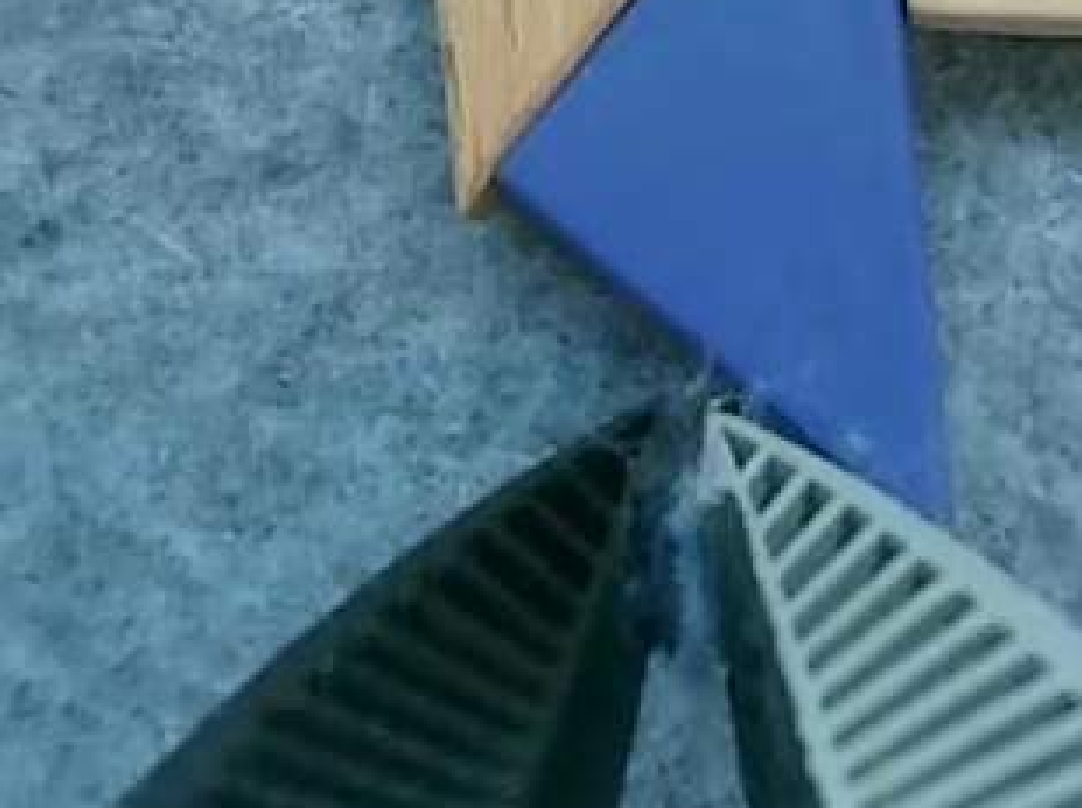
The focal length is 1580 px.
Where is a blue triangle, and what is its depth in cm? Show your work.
Pixel: (723, 155)
Endpoints: (501, 170), (911, 126)
Span in pixels = sqrt((911 - 501)**2 + (170 - 126)**2) = 412 px
Actual span ~ 3.3 cm
Depth = focal length * actual span / span in pixels = 1580 * 3.3 / 412 = 12.7 cm
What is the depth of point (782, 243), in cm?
12.6
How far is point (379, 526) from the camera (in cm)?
13.6
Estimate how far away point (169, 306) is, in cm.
13.9
